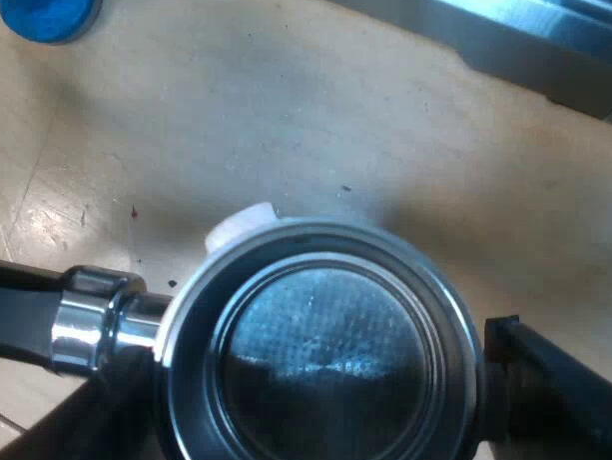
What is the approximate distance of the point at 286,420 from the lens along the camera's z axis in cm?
12.1

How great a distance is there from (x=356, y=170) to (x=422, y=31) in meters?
0.06

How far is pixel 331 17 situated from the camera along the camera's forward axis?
0.903 feet

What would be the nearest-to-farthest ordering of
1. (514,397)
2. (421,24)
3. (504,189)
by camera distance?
1. (514,397)
2. (421,24)
3. (504,189)

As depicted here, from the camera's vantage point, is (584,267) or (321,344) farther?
(584,267)

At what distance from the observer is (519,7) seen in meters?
0.21

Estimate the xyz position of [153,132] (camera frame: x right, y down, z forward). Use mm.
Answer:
(-72, -46, 291)

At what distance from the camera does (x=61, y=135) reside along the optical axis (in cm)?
30.0

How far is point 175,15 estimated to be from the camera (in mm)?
289

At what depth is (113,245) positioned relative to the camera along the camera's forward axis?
0.968ft

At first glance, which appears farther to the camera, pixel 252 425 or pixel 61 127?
pixel 61 127

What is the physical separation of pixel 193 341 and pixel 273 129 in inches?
7.13

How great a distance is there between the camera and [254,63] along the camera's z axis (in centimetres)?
28.2

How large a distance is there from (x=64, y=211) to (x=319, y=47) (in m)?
0.14

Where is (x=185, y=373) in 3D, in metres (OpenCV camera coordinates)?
(-0.022, 0.026, 0.112)

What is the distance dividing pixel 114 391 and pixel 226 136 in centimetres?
20.3

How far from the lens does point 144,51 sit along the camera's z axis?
11.49 inches

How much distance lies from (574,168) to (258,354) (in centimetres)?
18.9

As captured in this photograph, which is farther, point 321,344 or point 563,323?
point 563,323

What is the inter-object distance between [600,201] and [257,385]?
0.634 ft

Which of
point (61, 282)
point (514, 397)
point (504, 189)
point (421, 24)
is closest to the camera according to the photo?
point (514, 397)

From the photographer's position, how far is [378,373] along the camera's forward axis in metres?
0.12

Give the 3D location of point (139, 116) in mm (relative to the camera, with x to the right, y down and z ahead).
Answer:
(-79, -54, 293)
